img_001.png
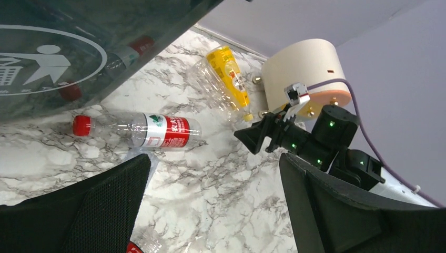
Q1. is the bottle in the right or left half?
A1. Left

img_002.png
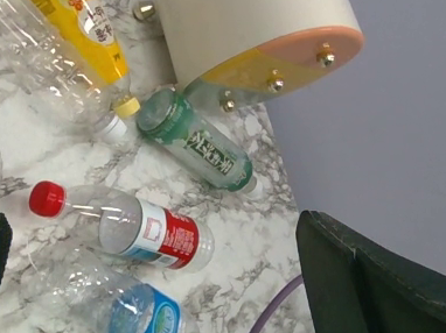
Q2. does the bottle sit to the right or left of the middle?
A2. Left

